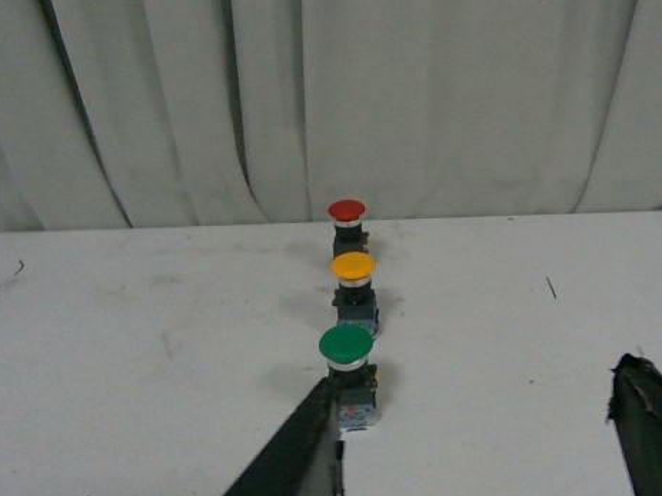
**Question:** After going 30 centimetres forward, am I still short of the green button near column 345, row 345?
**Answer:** no

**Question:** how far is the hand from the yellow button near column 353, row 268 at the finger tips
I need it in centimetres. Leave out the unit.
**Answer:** 38.9

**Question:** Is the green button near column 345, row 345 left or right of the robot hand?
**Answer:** left

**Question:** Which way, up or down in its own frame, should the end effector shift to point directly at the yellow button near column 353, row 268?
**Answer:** down

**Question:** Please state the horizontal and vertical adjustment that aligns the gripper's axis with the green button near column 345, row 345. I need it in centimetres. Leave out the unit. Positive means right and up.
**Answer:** (-5.2, -18.5)

